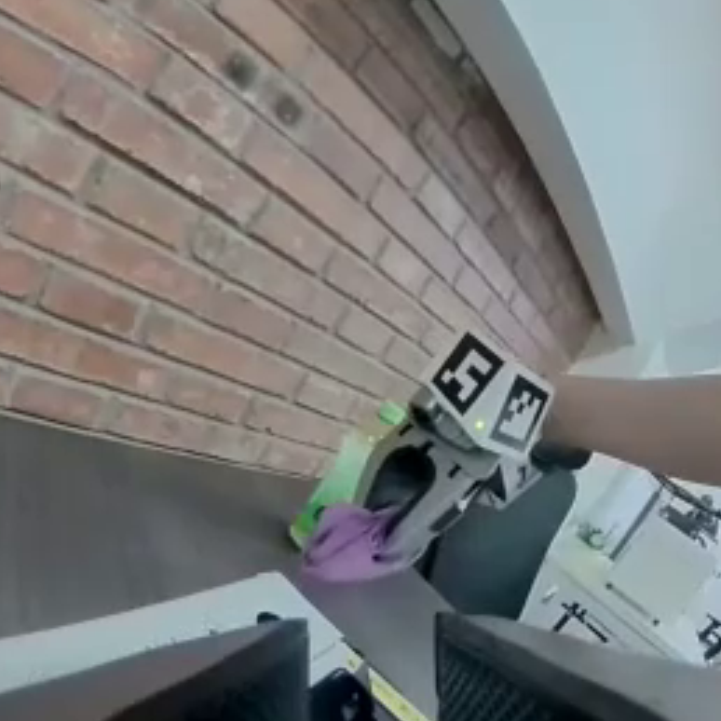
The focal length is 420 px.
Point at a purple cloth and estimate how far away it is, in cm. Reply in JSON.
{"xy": [347, 540], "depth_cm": 31.6}
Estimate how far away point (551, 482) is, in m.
1.02
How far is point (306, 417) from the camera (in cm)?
66.9
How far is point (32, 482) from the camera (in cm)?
33.3
